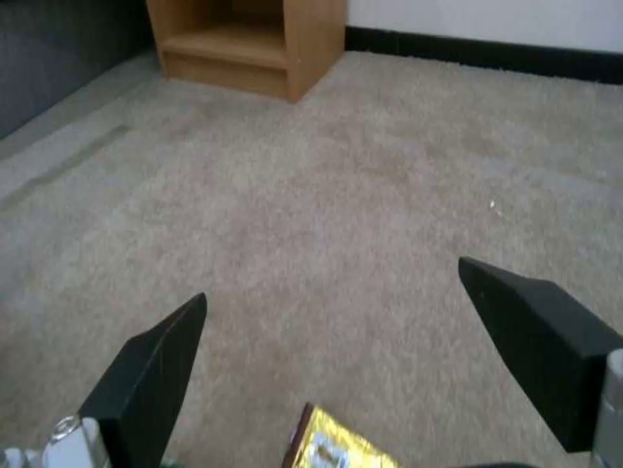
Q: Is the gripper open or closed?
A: The gripper is open, with its two fingers spread wide apart.
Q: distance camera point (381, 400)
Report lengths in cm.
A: 28.4
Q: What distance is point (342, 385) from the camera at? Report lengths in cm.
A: 29.5
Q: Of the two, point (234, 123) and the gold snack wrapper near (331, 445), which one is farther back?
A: point (234, 123)
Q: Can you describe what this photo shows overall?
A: A gripper with two dark, angled fingers is held over a beige carpeted floor. A shiny gold or yellow packet is partly in view at the bottom edge, between the fingers. In the background there is a wooden piece of furniture beside a pale wall with a black baseboard.
